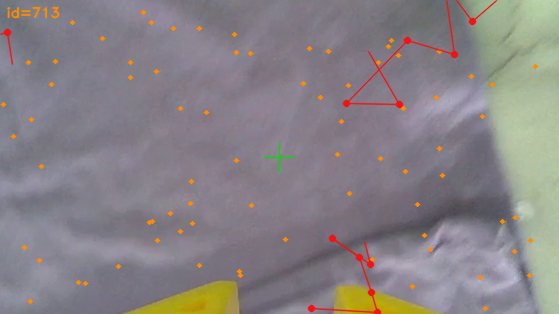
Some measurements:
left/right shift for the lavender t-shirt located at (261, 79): left: 0.4 inches
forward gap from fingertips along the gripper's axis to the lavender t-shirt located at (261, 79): 4.0 inches
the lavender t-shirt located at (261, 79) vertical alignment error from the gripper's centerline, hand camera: up: 0.6 inches
